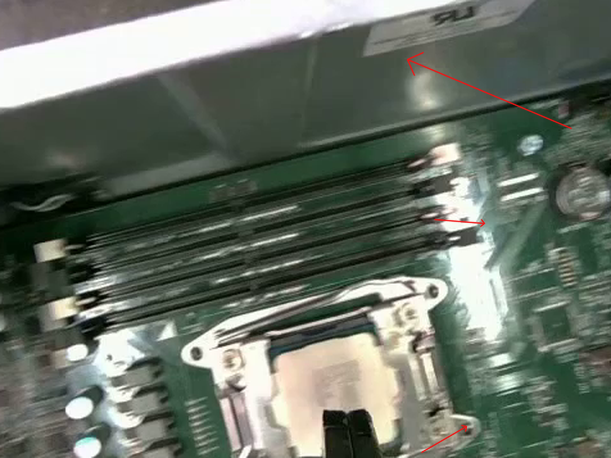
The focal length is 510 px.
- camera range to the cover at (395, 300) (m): 0.193
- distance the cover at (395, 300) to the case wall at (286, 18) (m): 0.157
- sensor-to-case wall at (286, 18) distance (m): 0.047
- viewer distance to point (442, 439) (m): 0.193
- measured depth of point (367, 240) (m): 0.195
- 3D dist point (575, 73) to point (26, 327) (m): 0.222
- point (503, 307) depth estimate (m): 0.199
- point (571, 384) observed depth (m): 0.200
